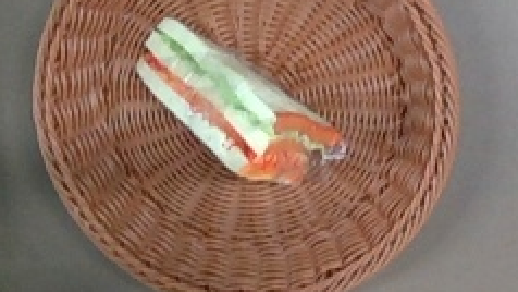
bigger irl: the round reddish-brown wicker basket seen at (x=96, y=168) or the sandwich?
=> the round reddish-brown wicker basket
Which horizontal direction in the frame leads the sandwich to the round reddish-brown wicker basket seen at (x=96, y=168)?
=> left
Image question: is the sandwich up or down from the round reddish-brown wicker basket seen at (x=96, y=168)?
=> up
